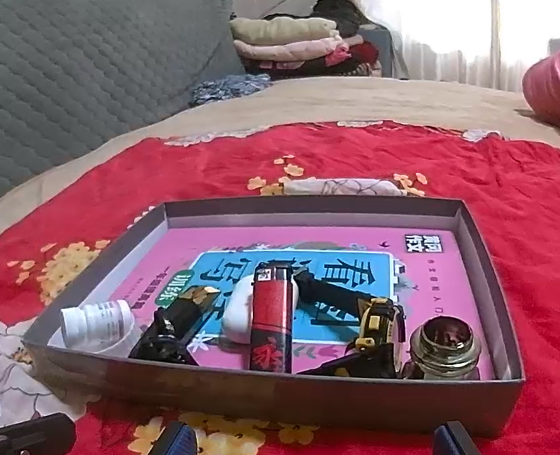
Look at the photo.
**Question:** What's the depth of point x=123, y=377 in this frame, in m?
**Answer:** 0.207 meters.

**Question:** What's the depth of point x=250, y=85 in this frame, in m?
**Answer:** 1.562 meters.

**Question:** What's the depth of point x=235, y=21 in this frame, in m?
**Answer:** 1.866 meters.

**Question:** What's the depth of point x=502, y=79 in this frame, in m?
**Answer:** 2.361 meters.

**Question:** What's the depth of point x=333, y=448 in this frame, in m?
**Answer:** 0.175 meters.

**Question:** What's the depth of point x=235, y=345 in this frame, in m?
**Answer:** 0.242 meters.

